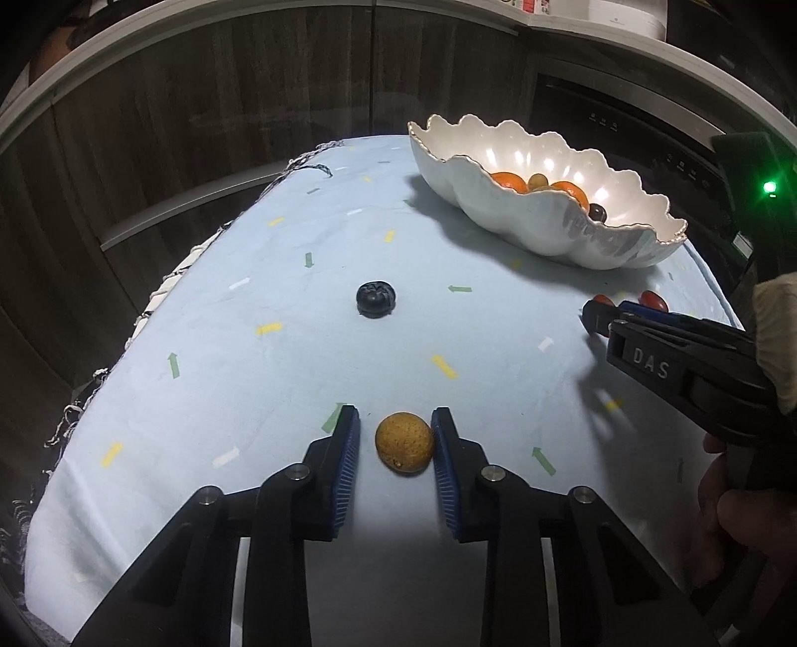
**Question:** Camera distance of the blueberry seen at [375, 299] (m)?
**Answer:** The blueberry seen at [375, 299] has a depth from the camera of 0.163 m.

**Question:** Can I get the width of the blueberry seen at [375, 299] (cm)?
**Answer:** Measured across, the blueberry seen at [375, 299] comes to 2.2 cm.

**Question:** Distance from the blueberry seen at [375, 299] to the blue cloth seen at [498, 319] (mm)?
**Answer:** The real-world distance between the blue cloth seen at [498, 319] and the blueberry seen at [375, 299] is approximately 72 mm.

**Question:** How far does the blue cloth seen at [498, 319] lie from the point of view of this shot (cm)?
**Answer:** The camera sees the blue cloth seen at [498, 319] at a depth of 17.1 cm.

